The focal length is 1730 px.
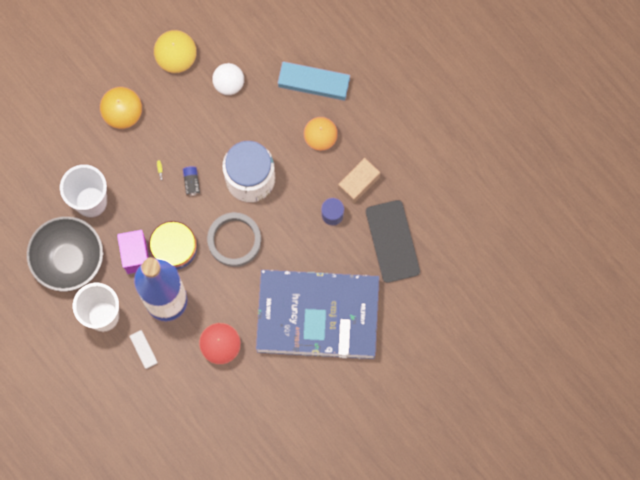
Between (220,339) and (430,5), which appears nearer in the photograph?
(220,339)

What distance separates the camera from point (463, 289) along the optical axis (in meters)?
3.120

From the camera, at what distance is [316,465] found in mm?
3051

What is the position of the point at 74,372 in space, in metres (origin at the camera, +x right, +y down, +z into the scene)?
(-0.439, 0.237, 3.087)

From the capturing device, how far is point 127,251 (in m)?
3.069

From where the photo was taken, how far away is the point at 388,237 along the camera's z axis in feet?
10.278

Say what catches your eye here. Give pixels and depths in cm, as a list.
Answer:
- phone (392, 241): 313.1 cm
- cup (97, 307): 310.9 cm

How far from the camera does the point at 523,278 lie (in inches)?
123.02

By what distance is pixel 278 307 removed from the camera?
121.12 inches

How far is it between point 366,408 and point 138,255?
48.8cm

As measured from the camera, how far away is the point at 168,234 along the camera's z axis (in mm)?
3106

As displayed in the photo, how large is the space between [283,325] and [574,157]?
2.041ft

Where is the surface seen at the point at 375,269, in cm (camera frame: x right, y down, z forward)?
(10.1, 5.3, 312.8)

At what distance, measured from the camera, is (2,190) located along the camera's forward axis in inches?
124.42

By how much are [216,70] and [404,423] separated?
728 mm

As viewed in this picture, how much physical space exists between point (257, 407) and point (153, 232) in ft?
1.201
